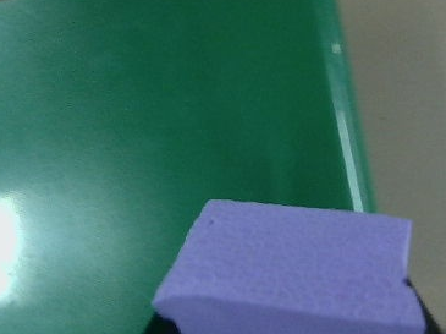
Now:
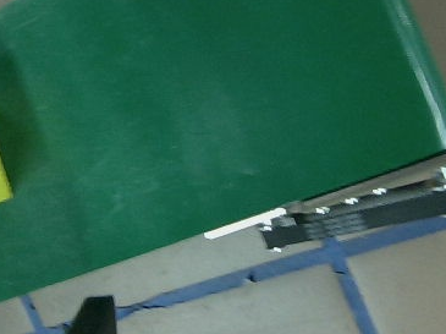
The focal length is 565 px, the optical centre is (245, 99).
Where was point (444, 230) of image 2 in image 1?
out of view
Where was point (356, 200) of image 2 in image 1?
hidden
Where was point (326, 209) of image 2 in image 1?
hidden
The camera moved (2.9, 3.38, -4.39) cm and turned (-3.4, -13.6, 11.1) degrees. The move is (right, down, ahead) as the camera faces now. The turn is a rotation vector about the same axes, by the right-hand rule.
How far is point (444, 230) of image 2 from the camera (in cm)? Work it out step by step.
Same point in image 1: out of view, so can't triangulate
Depth: about 31.9 cm
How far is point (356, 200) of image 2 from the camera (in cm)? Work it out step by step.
Same point in image 1: hidden, so can't triangulate
Depth: about 26.6 cm
